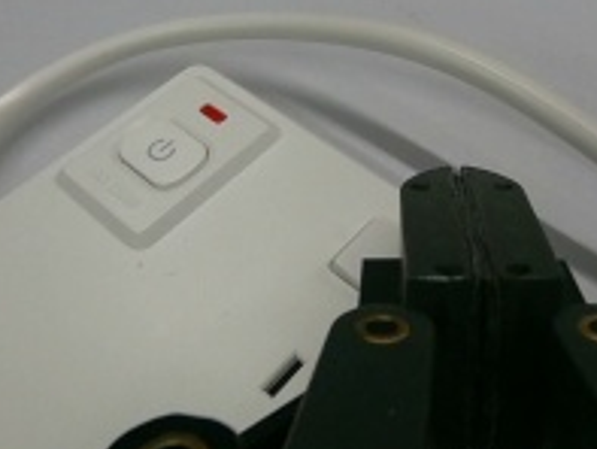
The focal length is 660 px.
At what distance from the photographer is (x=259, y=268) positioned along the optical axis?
0.123 metres

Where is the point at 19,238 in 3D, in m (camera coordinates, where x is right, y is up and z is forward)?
(-0.052, -0.002, 0.134)

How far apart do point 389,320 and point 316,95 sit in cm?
11.9

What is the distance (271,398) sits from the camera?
109 millimetres

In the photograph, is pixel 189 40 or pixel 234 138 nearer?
pixel 234 138

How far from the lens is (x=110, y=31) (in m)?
0.205

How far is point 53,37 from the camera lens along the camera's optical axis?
8.11 inches

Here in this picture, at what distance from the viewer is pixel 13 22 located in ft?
0.694

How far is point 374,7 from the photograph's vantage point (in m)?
0.198

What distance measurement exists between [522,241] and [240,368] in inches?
2.14

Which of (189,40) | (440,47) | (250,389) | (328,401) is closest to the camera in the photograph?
(328,401)

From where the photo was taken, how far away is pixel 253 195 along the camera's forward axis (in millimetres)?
132

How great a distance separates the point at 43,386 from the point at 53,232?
0.031 metres

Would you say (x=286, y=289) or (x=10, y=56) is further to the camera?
(x=10, y=56)

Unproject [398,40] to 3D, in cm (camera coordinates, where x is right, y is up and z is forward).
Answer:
(2.2, 4.1, 14.3)

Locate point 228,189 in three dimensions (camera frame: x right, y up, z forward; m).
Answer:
(-0.013, 0.007, 0.134)

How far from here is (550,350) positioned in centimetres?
6.8

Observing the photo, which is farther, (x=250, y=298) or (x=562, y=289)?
(x=250, y=298)

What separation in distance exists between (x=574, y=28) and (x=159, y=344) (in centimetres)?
14.7

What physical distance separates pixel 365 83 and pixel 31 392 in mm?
111

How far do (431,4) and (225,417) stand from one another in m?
0.142

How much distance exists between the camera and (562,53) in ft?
0.587

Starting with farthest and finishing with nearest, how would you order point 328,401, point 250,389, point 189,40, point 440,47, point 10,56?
point 10,56 > point 189,40 > point 440,47 > point 250,389 > point 328,401
